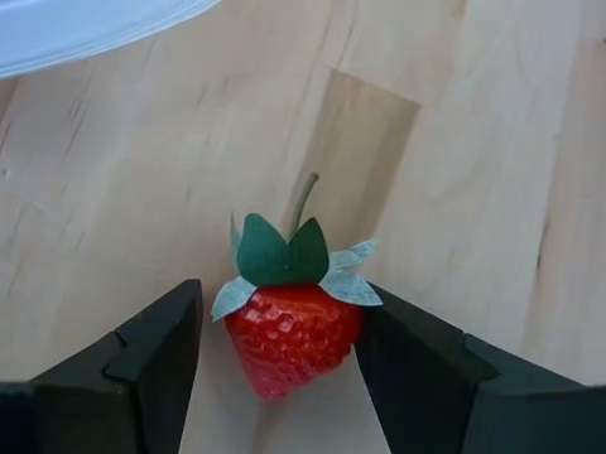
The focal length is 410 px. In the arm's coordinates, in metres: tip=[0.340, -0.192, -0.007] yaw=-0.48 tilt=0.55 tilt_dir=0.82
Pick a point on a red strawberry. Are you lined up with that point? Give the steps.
Red strawberry: at (294, 329)
Where the gripper would land: (283, 302)
Error right in the image ≈ -0.003 m
Error up in the image ≈ -0.006 m
Image right, in the arm's axes = (cos(yaw), sin(yaw)) = (cos(-0.48), sin(-0.48)) = (0.887, -0.462)
Image up, in the arm's axes = (-sin(yaw), cos(yaw)) = (0.462, 0.887)
Move = error right * image right + error up * image up = -0.003 * (0.887, -0.462) + (-0.006) * (0.462, 0.887) = (-0.005, -0.004) m
New position = tip + move = (0.340, -0.192) + (-0.005, -0.004) = (0.335, -0.196) m
Distance to move = sqrt((-0.005)^2 + (-0.004)^2) = 0.006 m
Lined up (within 0.02 m)? 0.006 < 0.02, so yes
